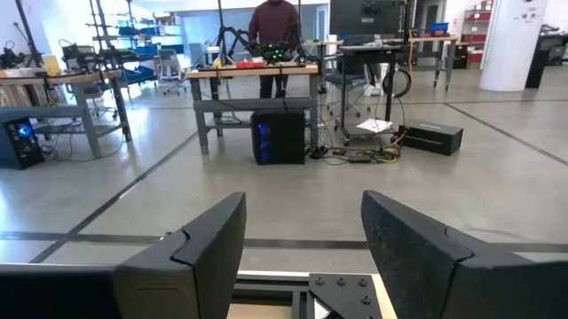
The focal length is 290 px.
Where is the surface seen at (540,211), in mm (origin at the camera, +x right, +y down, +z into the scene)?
(1286, 265, 1421)

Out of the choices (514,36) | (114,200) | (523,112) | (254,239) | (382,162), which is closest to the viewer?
(254,239)

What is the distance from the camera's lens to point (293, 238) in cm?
133.4

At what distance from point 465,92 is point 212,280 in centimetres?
446.8

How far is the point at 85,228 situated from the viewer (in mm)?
1511

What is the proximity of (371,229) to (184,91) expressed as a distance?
5106 millimetres

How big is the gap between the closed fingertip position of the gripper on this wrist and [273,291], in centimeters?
19.2

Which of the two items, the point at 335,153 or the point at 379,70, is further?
the point at 379,70

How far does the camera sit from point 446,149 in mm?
2069

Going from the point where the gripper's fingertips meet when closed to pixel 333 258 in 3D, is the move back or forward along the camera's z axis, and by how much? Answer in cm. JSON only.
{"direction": "forward", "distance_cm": 109.4}

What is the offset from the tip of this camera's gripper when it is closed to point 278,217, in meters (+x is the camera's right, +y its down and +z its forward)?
(-0.027, 0.289, 1.389)

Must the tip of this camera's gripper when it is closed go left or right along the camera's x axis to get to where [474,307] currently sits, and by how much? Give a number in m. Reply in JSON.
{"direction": "right", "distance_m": 0.026}

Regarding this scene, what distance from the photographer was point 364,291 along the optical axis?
0.256 meters

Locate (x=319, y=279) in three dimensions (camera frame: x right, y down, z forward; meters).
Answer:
(0.037, 0.116, 0.275)

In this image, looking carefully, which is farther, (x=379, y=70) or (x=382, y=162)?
(x=379, y=70)

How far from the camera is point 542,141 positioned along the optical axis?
2194 mm

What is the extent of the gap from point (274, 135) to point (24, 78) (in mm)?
1769

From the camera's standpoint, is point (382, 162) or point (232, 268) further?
point (382, 162)

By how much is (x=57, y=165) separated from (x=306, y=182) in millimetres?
2033

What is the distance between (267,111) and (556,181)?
5.986ft

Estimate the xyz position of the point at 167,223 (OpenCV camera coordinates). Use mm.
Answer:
(-594, 342, 1502)

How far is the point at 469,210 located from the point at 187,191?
5.184ft

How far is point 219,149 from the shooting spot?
246.1 centimetres

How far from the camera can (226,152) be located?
2.390m

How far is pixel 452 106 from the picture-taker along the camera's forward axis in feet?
10.519

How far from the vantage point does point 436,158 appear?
2.032m

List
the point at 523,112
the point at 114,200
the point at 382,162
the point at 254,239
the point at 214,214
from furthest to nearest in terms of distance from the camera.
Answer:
1. the point at 523,112
2. the point at 382,162
3. the point at 114,200
4. the point at 254,239
5. the point at 214,214
